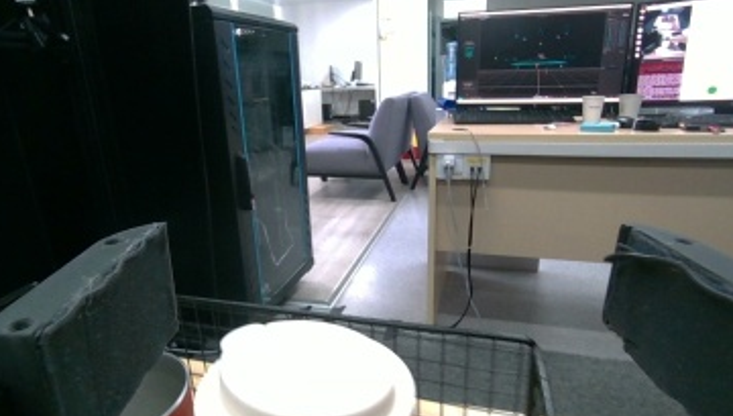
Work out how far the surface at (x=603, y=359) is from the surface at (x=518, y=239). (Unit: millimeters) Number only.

479

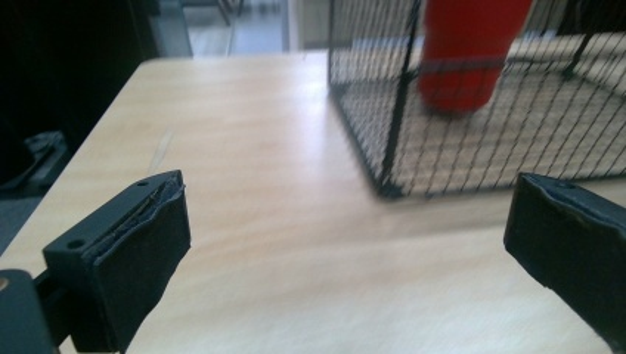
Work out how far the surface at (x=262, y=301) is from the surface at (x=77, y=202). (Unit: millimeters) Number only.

165

